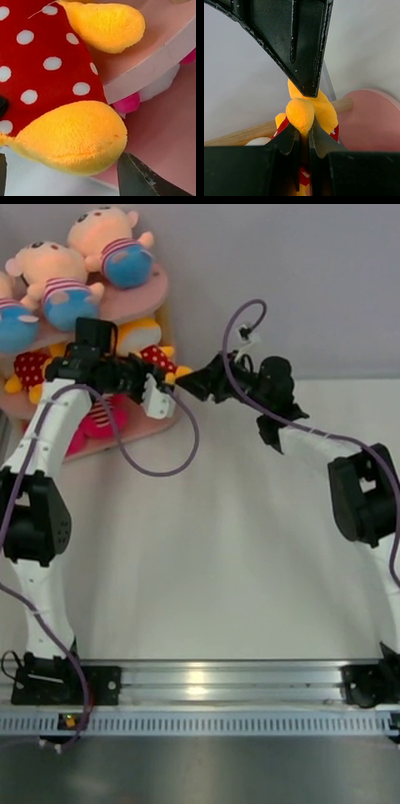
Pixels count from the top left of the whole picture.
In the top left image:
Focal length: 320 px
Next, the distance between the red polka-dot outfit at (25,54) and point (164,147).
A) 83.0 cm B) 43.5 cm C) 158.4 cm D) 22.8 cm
D
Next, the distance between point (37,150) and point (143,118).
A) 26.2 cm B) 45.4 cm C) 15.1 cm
A
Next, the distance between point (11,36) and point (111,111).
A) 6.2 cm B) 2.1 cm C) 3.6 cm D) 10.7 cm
A
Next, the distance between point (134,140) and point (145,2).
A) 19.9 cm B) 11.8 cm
A
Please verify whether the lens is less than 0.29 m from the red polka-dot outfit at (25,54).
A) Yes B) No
A
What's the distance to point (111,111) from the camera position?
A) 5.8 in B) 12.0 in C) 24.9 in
A
